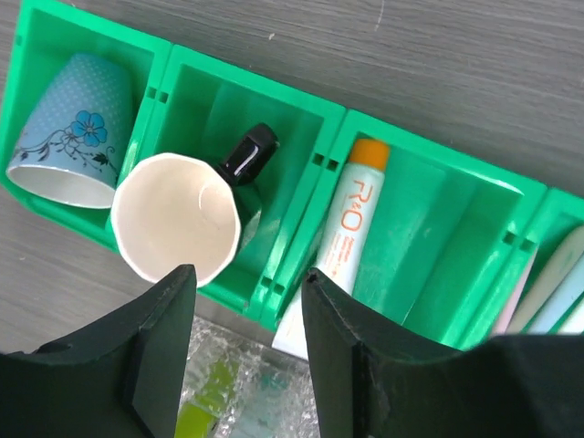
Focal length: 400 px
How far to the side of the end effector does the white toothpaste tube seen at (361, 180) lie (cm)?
8.1 cm to the right
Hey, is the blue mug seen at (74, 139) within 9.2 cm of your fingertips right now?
no
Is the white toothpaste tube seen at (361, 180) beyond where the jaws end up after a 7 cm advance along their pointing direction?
yes
